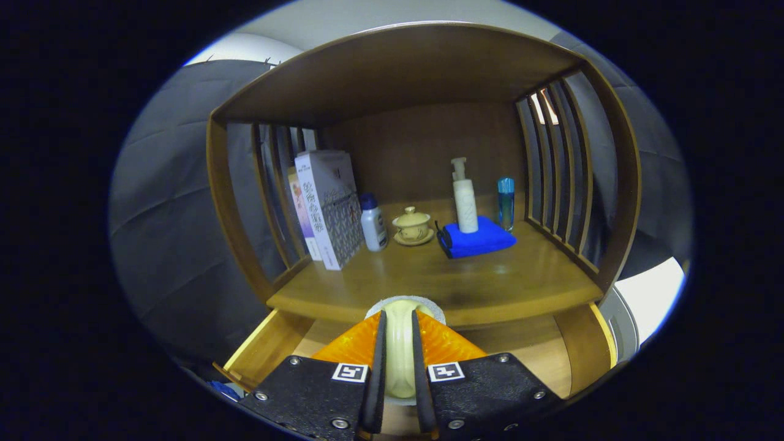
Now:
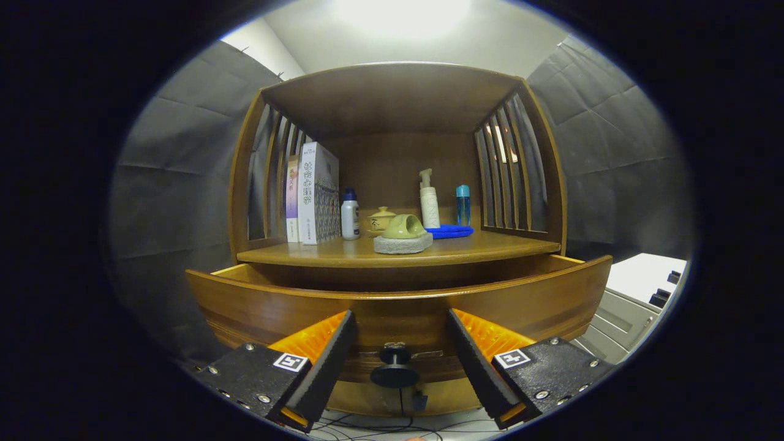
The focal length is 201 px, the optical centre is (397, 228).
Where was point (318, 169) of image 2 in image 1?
[321, 186]
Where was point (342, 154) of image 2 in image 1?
[352, 143]
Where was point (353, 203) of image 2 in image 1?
[374, 212]
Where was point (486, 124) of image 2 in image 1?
[533, 95]
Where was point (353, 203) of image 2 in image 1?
[373, 212]
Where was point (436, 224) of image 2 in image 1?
[473, 226]
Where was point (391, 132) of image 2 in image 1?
[408, 106]
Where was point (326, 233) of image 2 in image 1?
[349, 250]
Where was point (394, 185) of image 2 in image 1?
[421, 172]
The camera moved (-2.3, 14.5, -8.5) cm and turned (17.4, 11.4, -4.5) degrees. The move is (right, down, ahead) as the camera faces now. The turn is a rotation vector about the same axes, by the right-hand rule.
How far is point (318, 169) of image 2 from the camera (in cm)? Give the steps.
Match in image 1: (321, 186)
Lens distortion: too large to triangulate
Estimated depth: about 39.3 cm
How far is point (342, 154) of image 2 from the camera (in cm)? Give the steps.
Match in image 1: (352, 143)
Lens distortion: too large to triangulate
Estimated depth: about 58.3 cm
